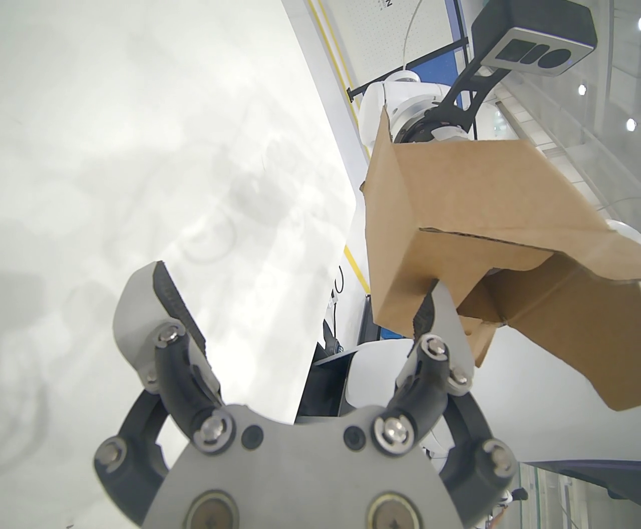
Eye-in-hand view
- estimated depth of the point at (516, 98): 460.4 cm
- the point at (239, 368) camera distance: 29.4 cm
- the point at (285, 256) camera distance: 40.3 cm
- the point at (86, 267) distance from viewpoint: 17.5 cm
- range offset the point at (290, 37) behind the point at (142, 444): 41.3 cm
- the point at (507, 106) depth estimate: 469.2 cm
